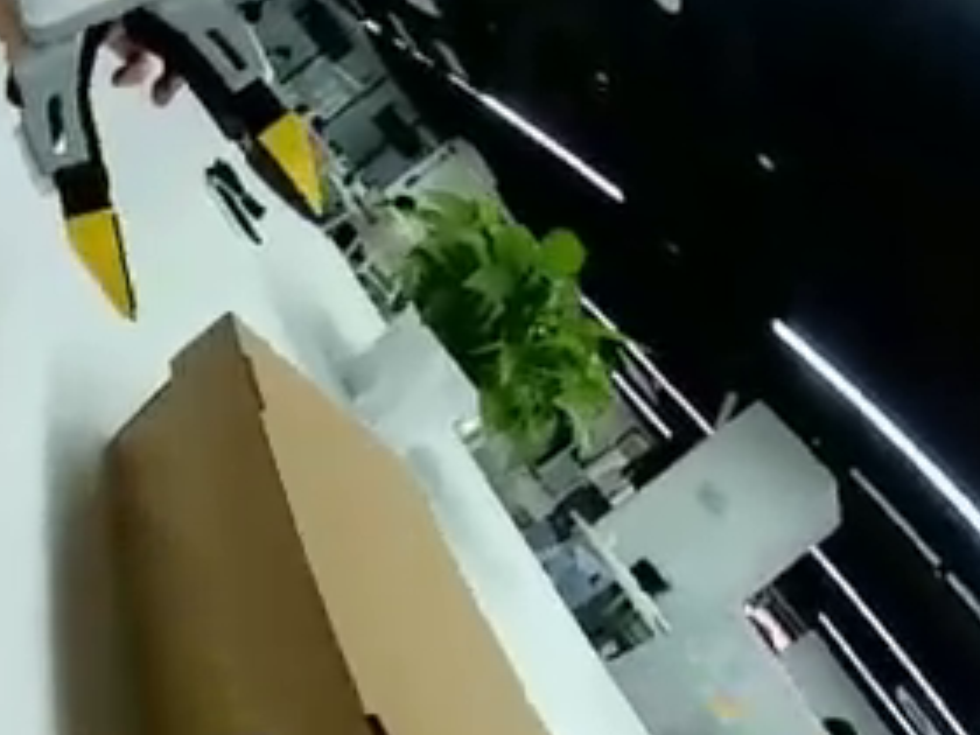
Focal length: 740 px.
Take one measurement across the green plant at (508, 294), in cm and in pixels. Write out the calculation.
True size ≈ 33.3 cm
Edges: (447, 196), (586, 418)
Size in pixels = sqrt((586 - 447)^2 + (418 - 196)^2) = 262 px
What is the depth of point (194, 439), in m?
0.292
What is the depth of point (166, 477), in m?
0.291
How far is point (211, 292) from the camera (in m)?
0.661
